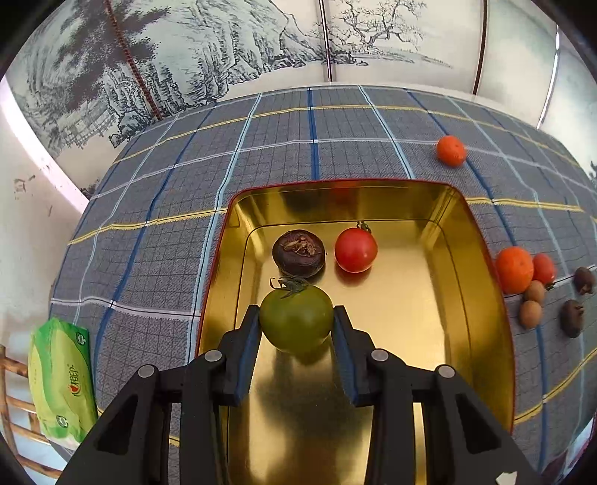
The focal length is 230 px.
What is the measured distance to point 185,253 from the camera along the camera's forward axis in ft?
0.667

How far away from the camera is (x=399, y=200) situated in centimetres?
16.4

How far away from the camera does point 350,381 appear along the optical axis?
0.227ft

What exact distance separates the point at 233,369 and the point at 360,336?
5.2 centimetres

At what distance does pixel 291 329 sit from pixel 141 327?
160 millimetres

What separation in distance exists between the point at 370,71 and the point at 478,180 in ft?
1.592

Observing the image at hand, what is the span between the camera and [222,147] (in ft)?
0.960

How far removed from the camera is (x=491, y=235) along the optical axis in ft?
0.545

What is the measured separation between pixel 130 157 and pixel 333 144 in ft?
1.380

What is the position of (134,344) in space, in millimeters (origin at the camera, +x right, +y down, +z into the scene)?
(-147, 82, 158)

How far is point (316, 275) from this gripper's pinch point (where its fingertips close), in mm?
50

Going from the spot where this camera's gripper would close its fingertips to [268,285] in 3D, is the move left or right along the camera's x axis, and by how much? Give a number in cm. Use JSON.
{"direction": "left", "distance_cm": 2.2}

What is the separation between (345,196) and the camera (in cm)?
16.6

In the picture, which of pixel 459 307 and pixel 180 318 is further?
pixel 180 318

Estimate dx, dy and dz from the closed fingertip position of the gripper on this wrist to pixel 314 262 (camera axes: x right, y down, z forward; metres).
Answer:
(0.012, -0.029, 0.029)

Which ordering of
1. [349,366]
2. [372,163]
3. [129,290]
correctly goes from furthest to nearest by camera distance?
[372,163], [129,290], [349,366]

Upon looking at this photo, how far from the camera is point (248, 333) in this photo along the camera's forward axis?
0.092 metres

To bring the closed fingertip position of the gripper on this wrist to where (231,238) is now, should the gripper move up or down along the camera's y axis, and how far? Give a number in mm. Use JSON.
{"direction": "up", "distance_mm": 45}

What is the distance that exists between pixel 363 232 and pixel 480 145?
29.8 cm

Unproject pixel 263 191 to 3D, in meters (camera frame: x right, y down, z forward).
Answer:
(-0.024, -0.045, 0.161)

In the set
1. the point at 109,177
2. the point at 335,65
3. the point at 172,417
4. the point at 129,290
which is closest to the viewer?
the point at 172,417

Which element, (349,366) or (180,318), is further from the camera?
(180,318)

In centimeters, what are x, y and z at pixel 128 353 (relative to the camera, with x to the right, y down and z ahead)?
(-15.0, 9.0, 15.0)

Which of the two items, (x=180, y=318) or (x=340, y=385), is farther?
(x=180, y=318)

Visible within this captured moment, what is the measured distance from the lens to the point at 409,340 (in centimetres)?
13.9

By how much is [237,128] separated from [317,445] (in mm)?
401

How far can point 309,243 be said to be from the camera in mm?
161
